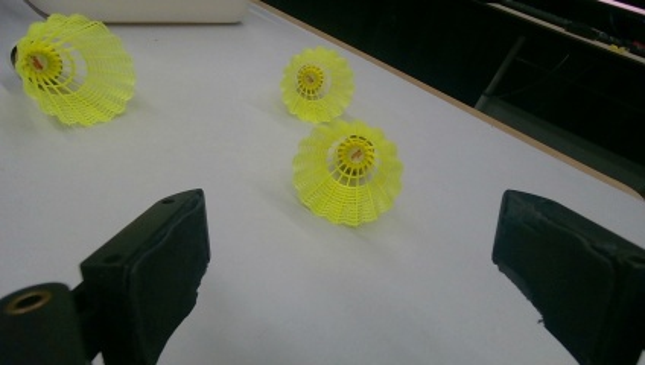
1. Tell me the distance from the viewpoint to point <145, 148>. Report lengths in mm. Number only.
211
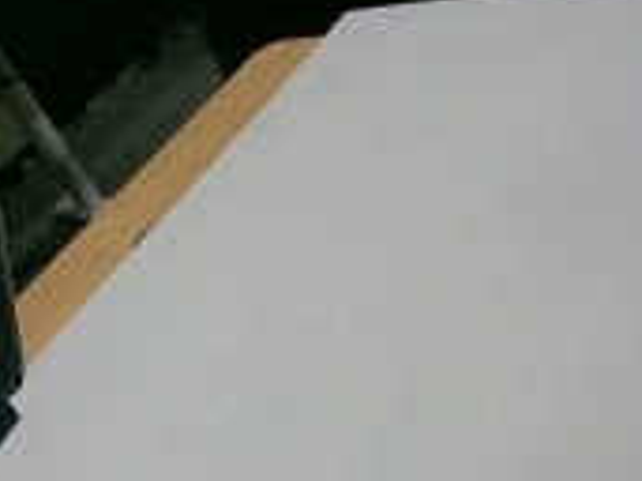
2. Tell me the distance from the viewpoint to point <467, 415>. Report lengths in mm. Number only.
316
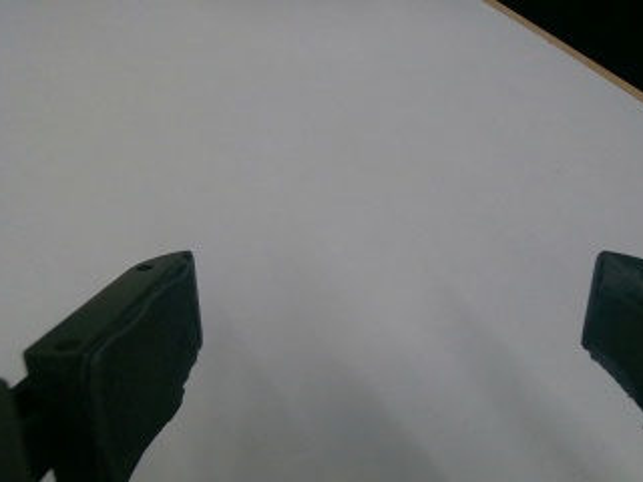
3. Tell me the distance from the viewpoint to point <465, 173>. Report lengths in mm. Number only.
212
